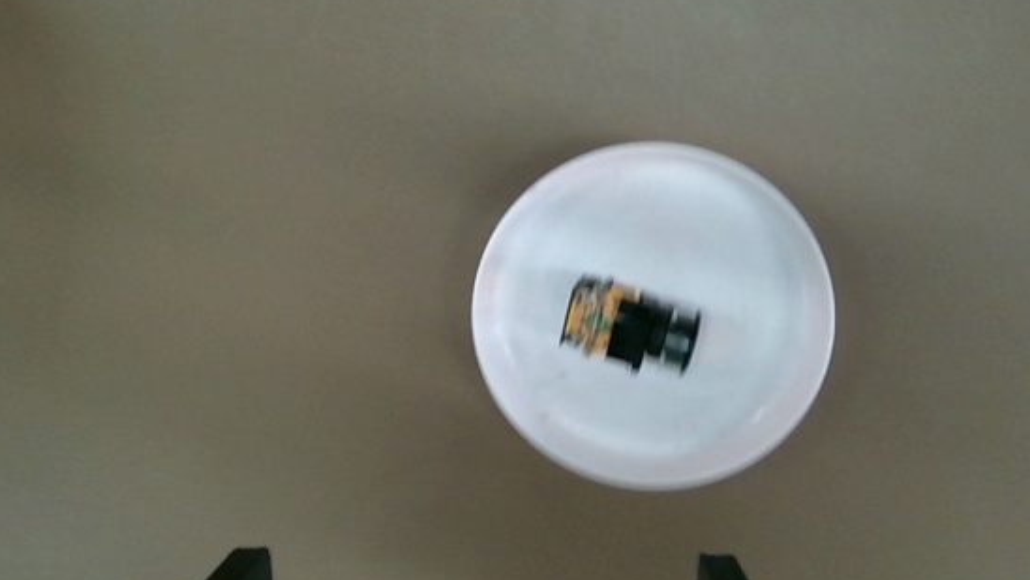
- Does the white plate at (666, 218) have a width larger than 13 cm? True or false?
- True.
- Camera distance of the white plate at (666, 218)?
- 368 mm.
